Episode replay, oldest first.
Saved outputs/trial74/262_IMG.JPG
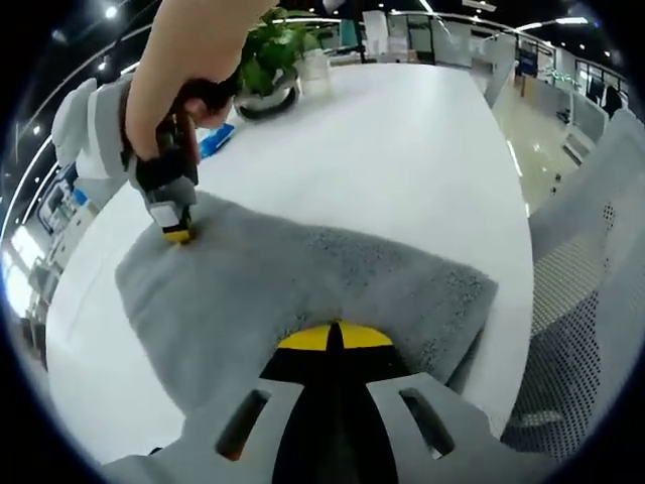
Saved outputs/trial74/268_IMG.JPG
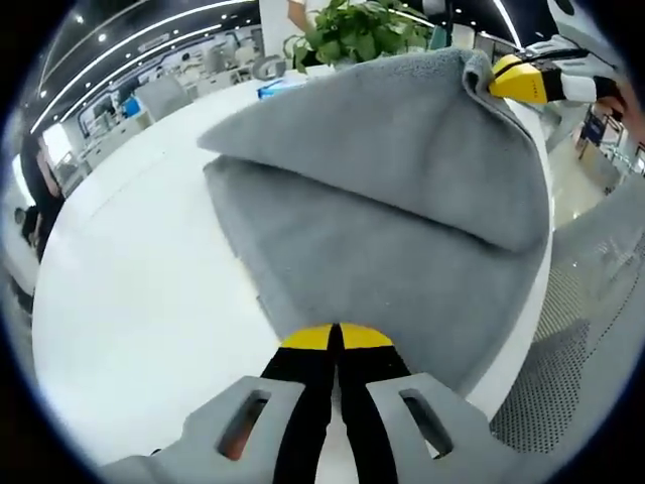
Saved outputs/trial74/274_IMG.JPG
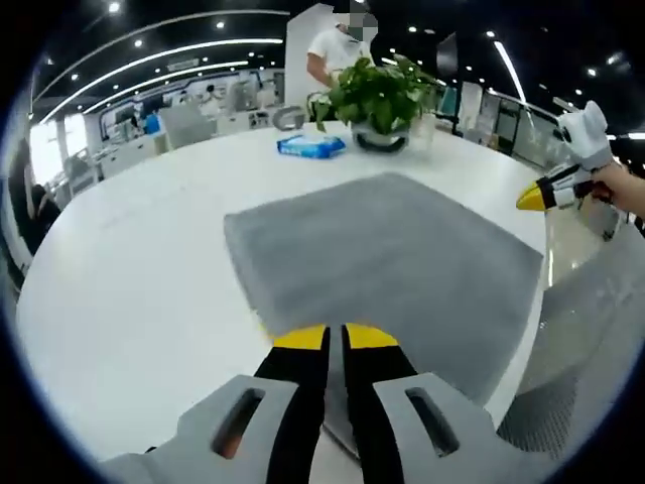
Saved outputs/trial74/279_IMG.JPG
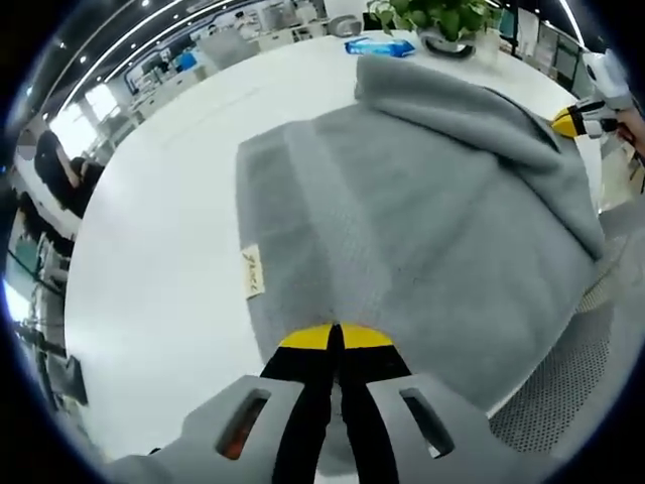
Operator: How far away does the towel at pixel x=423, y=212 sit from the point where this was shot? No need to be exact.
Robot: 0.15 m from the camera.
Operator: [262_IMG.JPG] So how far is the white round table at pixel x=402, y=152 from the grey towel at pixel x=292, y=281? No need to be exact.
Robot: Somewhere around 0.20 m.
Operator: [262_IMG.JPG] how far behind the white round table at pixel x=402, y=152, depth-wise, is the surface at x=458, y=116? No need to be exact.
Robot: Roughly 0.07 m farther from the camera.
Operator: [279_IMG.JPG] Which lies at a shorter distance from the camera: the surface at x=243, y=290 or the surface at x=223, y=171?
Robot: The closer one is the surface at x=243, y=290.
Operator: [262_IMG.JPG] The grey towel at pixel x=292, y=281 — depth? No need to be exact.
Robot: The grey towel at pixel x=292, y=281 sits about 0.14 m away.
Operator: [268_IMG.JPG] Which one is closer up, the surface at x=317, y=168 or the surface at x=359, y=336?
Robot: Should be the surface at x=359, y=336.
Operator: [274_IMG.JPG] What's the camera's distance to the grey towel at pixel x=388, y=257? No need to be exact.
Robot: 0.23 m, roughly.
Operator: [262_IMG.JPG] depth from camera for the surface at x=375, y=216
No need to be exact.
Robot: Maybe 0.18 m.
